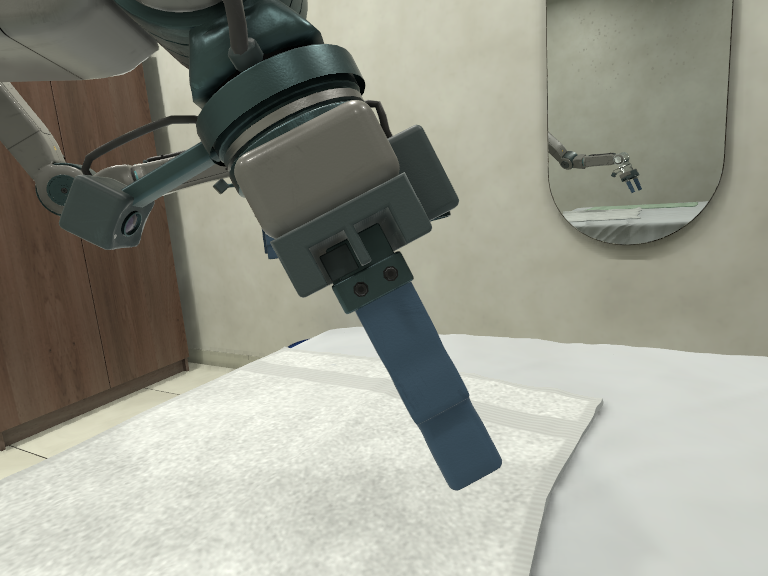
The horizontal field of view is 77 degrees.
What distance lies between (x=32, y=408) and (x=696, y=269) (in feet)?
8.22

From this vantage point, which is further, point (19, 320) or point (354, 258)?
point (19, 320)

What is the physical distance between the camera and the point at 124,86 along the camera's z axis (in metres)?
2.27

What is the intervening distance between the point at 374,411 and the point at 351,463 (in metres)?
0.10

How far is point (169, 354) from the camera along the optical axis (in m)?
2.52

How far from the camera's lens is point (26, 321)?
6.357 ft

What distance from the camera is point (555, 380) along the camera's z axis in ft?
1.99

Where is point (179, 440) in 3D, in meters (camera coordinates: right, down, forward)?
(-0.217, 0.162, 0.517)

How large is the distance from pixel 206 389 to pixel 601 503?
1.609 feet

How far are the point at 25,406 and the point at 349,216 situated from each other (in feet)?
7.68

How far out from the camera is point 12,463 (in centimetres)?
178.8

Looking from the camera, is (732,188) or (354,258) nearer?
(354,258)

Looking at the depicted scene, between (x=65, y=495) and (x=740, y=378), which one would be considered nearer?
(x=65, y=495)

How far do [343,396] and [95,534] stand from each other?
0.29 m

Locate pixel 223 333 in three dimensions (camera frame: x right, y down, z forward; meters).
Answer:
(-0.867, 0.246, 2.626)

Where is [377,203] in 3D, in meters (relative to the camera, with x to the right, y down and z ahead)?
(-0.002, -0.026, 0.148)

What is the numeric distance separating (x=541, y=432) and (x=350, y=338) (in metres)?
0.43

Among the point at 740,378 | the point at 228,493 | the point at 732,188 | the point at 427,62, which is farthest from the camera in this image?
the point at 427,62

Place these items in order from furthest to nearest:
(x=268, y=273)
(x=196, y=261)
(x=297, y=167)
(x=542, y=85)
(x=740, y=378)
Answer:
(x=196, y=261) > (x=268, y=273) > (x=542, y=85) > (x=740, y=378) > (x=297, y=167)

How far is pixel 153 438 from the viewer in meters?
0.53

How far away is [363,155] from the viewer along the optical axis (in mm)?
147

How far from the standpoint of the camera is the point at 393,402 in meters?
0.57

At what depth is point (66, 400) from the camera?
2.08m
